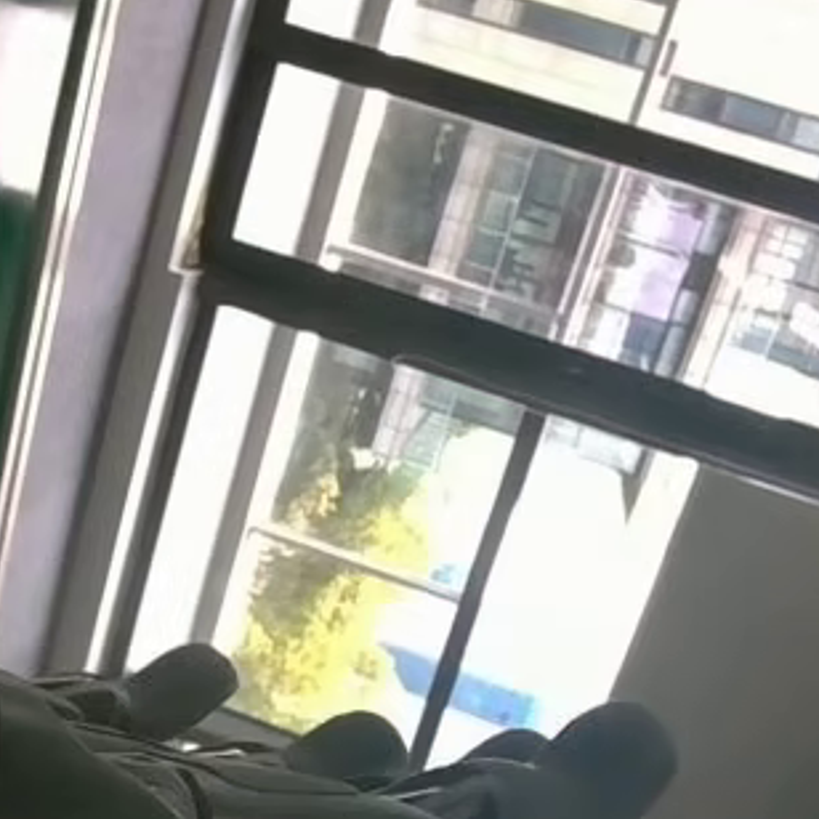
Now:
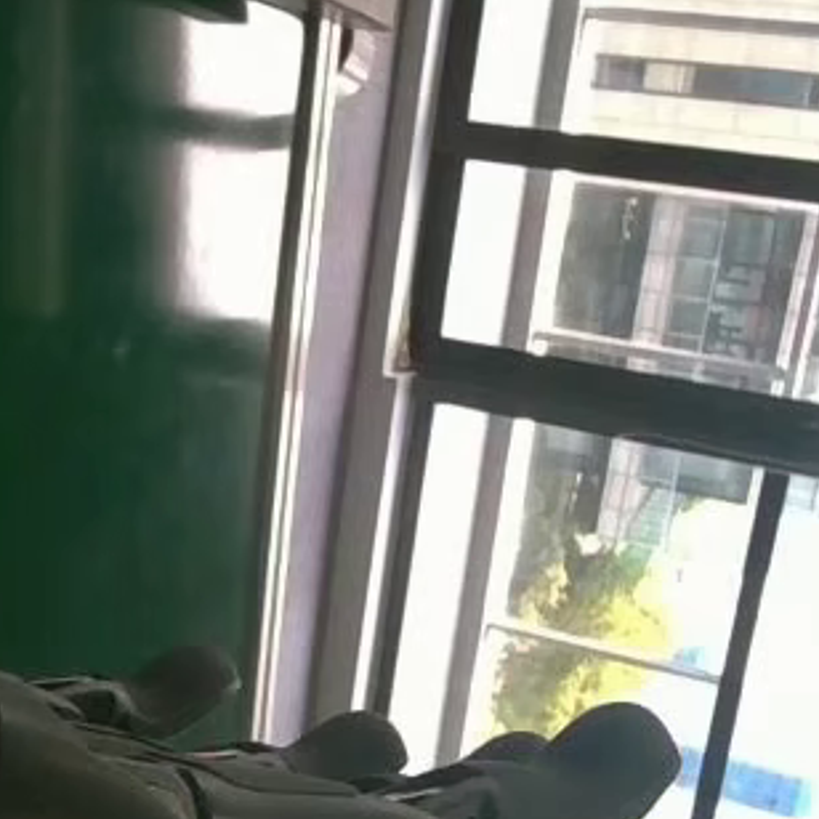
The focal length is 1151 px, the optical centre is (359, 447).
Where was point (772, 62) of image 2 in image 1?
[594, 11]
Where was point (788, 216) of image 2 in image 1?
[588, 165]
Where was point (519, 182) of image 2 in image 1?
[332, 91]
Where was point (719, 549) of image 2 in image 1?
[480, 476]
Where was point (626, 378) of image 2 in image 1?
[413, 305]
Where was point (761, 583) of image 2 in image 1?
[508, 513]
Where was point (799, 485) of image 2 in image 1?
[563, 424]
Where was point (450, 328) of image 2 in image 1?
[243, 230]
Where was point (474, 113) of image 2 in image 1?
[293, 15]
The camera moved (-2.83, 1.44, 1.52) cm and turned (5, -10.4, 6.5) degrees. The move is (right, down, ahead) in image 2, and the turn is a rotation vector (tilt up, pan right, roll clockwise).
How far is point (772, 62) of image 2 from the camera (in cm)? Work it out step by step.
Match in image 1: (594, 11)
Lens distortion: small
Corrected for the turn = (594, 11) rotated by (-5, 10.4, -6.5) degrees = (764, 68)
Disparity in x = 764 - 772 = -8 px, too small to triangulate
Estimated depth: about 262.5 cm
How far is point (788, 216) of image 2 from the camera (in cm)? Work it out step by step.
Match in image 1: (588, 165)
Lens distortion: small
Corrected for the turn = (588, 165) rotated by (-5, 10.4, -6.5) degrees = (779, 221)
Disparity in x = 779 - 788 = -9 px, too small to triangulate
Estimated depth: about 263.3 cm
